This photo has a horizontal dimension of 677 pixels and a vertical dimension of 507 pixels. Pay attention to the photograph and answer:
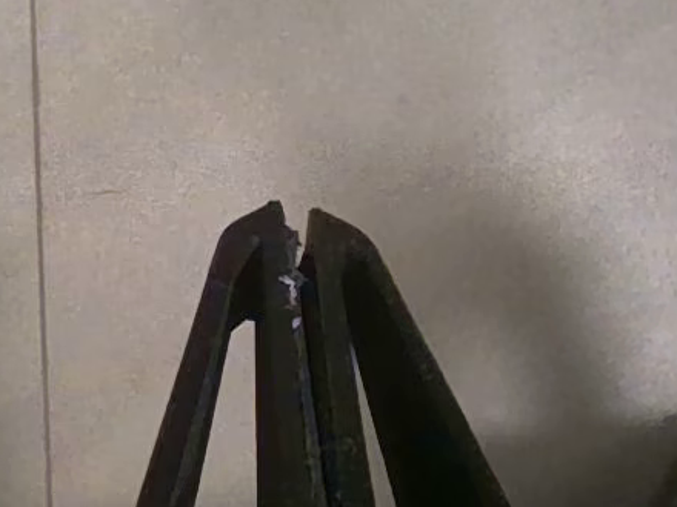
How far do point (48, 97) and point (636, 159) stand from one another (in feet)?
1.367

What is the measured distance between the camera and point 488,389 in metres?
0.734

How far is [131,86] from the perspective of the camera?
704mm

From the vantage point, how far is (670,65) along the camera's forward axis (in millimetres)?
737

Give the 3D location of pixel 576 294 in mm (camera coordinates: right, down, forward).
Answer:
(165, 28, 737)

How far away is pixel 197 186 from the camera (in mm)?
711

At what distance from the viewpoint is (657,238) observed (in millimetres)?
740

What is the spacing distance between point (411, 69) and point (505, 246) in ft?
0.464

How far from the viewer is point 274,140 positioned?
0.715 metres

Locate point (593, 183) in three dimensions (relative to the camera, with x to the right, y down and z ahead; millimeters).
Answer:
(176, -50, 735)

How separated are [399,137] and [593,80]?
14.0 cm

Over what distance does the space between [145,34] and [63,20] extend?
0.059 m

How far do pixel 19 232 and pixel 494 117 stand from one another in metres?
0.347

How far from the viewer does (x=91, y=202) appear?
70.4 centimetres

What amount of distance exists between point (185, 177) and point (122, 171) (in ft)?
0.149

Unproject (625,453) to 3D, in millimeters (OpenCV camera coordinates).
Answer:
(202, 143, 744)

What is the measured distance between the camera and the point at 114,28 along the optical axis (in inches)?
27.64

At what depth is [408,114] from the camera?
2.373 feet
